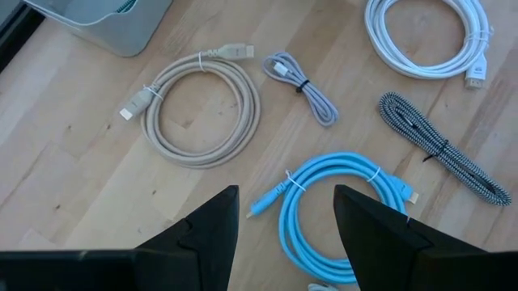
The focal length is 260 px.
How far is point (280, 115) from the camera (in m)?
0.318
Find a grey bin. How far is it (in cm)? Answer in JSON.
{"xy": [114, 23], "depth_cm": 27.4}
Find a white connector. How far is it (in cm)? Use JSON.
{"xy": [477, 71], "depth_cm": 30.7}
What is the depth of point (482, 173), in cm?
28.6
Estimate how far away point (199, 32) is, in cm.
34.0
